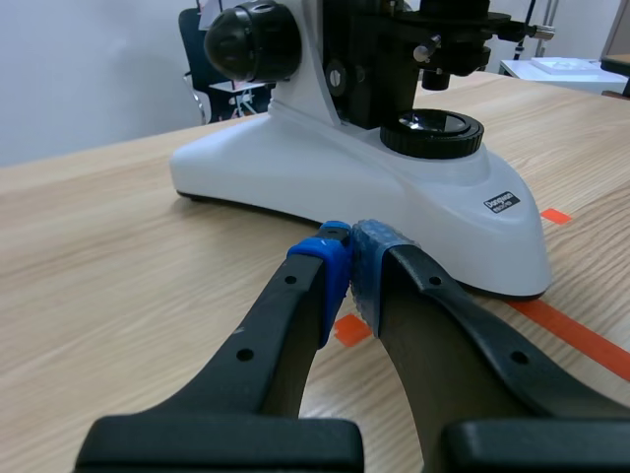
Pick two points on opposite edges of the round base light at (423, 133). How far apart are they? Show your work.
Physical size ≈ 6.2 cm
Edge pixels: (380, 130), (481, 137)
Size in the image = √((481 - 380)² + (137 - 130)²) = 101 px
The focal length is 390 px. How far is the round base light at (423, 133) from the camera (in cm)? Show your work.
Depth = focal length × physical size / size in the image = 390 × 6.2 / 101 = 23.9 cm
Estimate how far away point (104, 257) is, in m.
0.276
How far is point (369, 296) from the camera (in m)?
0.116
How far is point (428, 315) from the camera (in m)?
0.086
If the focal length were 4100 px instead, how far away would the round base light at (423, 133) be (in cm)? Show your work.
Depth = focal length × physical size / size in the image = 4100 × 6.2 / 101 = 251.7 cm
